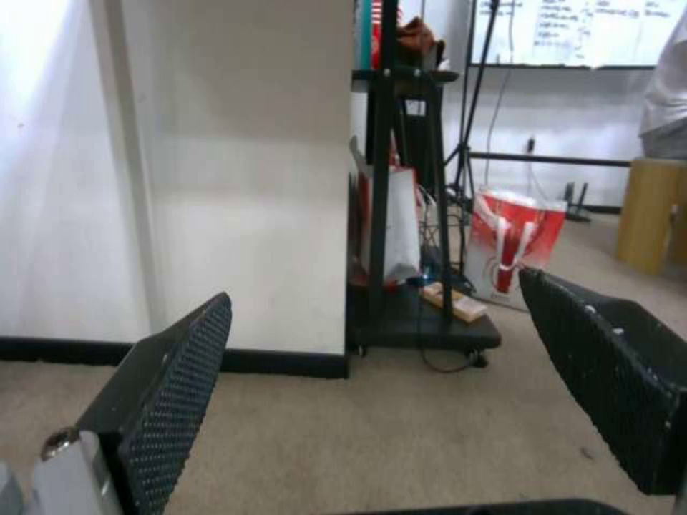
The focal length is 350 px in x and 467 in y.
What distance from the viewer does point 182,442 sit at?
0.082 metres

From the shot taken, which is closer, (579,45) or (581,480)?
(581,480)

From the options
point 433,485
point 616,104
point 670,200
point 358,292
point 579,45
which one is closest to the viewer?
point 433,485

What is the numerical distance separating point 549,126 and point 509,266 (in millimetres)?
1985

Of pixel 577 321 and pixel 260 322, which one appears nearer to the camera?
pixel 577 321

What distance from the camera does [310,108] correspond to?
0.721 m

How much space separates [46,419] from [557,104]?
3.203 meters

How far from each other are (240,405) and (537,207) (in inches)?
41.47

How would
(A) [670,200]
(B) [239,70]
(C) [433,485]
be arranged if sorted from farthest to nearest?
(A) [670,200]
(B) [239,70]
(C) [433,485]

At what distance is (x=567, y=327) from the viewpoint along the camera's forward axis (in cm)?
9.5

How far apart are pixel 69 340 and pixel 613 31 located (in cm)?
316.8

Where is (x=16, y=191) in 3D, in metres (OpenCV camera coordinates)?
(-0.725, -0.122, 0.760)

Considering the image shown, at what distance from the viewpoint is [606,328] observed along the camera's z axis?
8.2 cm

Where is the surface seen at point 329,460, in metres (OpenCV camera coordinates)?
(-0.027, 0.280, 0.662)

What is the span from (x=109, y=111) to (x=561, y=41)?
8.847 feet

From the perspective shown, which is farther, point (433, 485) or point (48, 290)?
point (48, 290)

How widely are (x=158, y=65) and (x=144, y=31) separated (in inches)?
2.07

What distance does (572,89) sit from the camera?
2.631 meters

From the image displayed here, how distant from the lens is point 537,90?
2.639 metres

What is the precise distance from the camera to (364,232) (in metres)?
1.051

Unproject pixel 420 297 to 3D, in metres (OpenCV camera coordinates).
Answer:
(0.232, 0.077, 1.061)

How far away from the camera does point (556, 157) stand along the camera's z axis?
2588 millimetres

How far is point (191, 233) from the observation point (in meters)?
0.783
